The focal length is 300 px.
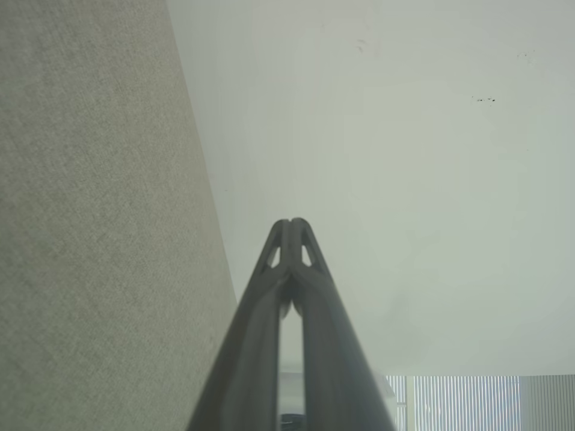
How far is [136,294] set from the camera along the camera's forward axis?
0.218 metres

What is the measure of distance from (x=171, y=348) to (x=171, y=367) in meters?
0.018

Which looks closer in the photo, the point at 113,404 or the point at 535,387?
the point at 113,404

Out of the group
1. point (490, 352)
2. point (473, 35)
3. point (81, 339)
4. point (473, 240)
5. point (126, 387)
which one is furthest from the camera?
point (490, 352)

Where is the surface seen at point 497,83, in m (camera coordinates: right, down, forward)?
(0.385, -0.244, 0.502)

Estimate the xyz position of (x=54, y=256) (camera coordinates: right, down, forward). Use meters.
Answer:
(-0.120, 0.021, 0.154)

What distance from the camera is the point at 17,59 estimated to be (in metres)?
0.128

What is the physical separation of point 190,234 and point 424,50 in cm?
48.9

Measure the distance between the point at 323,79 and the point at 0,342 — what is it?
21.20 inches

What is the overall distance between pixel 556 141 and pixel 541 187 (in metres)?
0.111

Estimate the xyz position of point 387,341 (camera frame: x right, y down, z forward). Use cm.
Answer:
(34.6, 44.0, 101.1)

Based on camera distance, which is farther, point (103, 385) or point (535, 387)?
point (535, 387)

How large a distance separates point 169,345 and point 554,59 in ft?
2.401

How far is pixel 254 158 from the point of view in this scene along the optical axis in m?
0.636

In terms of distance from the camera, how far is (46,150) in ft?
0.479

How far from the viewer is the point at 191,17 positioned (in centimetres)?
49.0

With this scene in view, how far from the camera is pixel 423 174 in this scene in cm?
62.5

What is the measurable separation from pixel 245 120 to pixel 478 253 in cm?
67.9

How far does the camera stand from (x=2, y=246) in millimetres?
129

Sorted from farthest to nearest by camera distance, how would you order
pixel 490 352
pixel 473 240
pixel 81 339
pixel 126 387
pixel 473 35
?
1. pixel 490 352
2. pixel 473 240
3. pixel 473 35
4. pixel 126 387
5. pixel 81 339

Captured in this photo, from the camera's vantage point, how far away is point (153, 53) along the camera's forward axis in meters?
0.236

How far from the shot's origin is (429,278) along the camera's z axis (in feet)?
2.664

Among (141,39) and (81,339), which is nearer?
(81,339)
